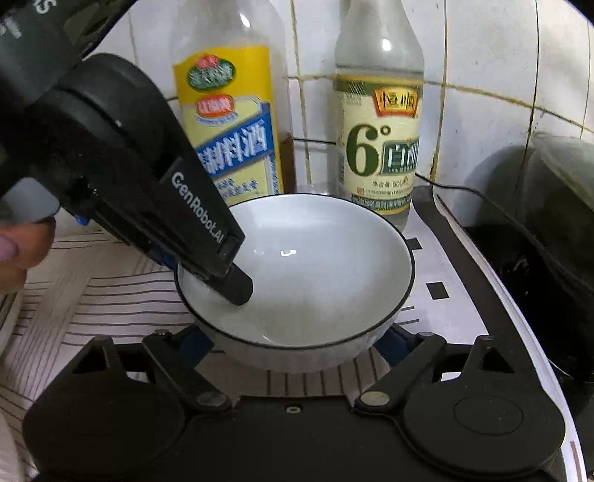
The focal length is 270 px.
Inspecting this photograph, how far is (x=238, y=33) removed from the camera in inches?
5.14

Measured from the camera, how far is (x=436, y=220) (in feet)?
0.835

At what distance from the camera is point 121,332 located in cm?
16.8

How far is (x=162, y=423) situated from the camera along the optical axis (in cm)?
4.5

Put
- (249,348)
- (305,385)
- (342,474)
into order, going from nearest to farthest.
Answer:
(342,474)
(249,348)
(305,385)

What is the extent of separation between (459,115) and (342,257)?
0.738 ft

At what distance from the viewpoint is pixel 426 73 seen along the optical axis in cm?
19.8

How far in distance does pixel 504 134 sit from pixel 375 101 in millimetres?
231

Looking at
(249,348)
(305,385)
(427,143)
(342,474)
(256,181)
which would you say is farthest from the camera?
(427,143)

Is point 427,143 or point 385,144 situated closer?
point 385,144

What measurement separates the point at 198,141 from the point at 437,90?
0.235 m

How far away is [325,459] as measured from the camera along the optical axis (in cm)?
4.1

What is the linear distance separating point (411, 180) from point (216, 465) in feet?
0.698

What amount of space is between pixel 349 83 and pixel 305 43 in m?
0.086

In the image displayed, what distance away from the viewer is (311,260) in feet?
0.560

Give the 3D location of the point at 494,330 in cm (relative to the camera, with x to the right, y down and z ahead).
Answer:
(15.1, 5.1, 15.8)

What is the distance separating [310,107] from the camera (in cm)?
22.4

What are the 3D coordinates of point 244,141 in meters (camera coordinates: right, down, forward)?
(-0.031, -0.080, 0.166)

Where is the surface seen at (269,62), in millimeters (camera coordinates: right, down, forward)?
(-14, -127, 140)

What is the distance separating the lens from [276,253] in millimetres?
174

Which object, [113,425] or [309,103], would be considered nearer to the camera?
[113,425]

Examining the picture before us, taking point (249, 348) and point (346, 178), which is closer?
point (249, 348)

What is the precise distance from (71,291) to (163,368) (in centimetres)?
22.3
